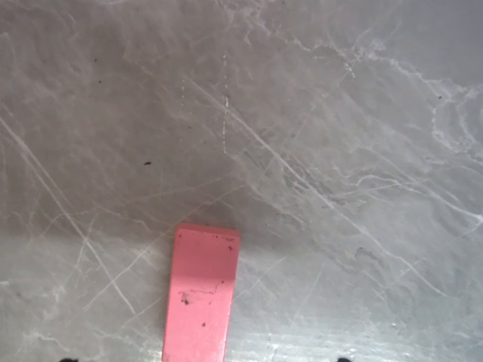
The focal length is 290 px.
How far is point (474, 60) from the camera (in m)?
0.127
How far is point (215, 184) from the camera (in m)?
0.138
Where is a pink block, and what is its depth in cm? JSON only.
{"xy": [205, 251], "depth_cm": 12.7}
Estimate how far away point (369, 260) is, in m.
0.139
